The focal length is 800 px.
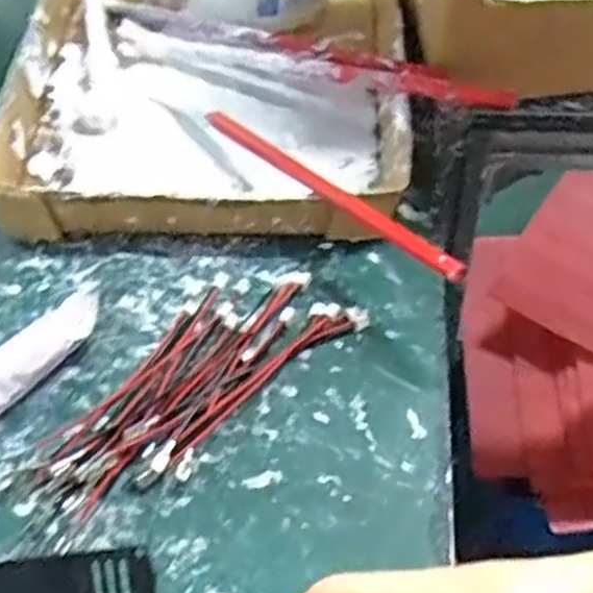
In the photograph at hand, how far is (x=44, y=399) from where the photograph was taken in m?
0.411

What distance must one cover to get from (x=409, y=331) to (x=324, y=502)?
0.348ft

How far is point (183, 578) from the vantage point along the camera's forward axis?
13.90 inches

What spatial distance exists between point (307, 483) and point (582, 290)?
71.5 centimetres

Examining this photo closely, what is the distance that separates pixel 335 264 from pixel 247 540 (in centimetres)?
16.8

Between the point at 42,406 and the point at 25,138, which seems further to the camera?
the point at 25,138

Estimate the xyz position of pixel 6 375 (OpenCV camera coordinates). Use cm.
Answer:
(-14.2, 3.9, 40.0)

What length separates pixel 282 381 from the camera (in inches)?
16.21

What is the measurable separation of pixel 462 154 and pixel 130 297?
0.267m

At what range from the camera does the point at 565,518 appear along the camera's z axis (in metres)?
0.826

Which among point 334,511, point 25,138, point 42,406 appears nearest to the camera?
point 334,511

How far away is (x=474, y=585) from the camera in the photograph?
256 millimetres

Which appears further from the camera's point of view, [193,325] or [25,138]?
[25,138]

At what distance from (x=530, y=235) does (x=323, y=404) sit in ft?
2.279

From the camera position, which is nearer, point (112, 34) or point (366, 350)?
point (366, 350)

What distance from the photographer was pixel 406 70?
19.43 inches

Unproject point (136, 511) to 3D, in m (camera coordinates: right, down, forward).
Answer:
(-0.075, 0.101, 0.374)

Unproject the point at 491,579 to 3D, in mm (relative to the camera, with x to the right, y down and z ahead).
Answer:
(65, 94, 257)

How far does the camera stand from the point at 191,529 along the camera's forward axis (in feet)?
1.201

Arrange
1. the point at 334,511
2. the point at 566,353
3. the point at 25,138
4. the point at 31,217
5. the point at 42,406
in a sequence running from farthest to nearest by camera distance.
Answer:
the point at 566,353, the point at 25,138, the point at 31,217, the point at 42,406, the point at 334,511

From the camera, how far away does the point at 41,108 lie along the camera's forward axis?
0.541 metres

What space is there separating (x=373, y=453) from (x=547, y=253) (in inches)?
27.80

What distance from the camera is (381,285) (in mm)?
445
